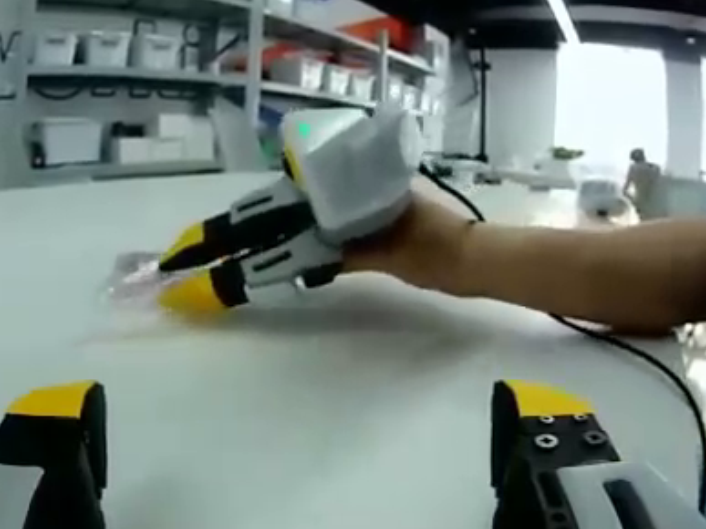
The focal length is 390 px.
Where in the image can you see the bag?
(132,270)

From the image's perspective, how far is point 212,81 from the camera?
2154 millimetres

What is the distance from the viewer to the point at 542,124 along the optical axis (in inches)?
184.54

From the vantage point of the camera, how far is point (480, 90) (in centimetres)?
200.9

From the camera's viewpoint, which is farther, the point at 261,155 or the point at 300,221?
the point at 261,155

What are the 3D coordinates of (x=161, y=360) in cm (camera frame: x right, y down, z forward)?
(-11.4, 6.1, 21.1)

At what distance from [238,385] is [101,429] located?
11.9cm

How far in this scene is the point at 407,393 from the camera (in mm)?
213

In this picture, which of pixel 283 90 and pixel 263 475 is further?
pixel 283 90

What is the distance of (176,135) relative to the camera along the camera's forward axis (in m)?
2.178

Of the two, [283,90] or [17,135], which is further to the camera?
[283,90]

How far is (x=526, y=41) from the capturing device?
4429 mm

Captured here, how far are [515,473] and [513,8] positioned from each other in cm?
562.6

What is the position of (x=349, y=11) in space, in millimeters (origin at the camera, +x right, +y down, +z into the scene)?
(37, -2630, 3459)

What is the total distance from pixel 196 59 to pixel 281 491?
10.425ft

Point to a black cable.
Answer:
(632, 349)

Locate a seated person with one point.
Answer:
(643, 176)

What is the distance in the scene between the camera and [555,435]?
81mm

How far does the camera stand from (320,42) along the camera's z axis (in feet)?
9.992

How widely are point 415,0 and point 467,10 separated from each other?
0.901 m
